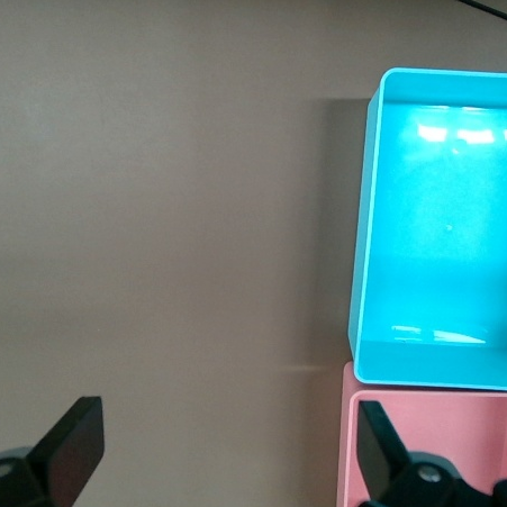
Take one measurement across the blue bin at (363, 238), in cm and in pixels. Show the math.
True size ≈ 31.6 cm
Edges: (475, 389), (493, 73)
Size in pixels = √((493 − 475)² + (389 − 73)²) = 317 px
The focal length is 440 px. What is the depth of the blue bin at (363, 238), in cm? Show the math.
Distance = focal length × true size ÷ size in pixels = 440 × 31.6 ÷ 317 = 43.9 cm
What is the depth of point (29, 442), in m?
0.593
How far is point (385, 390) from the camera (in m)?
0.455
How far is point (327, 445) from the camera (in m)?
0.580
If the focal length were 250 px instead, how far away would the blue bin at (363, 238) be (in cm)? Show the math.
Distance = focal length × true size ÷ size in pixels = 250 × 31.6 ÷ 317 = 24.9 cm
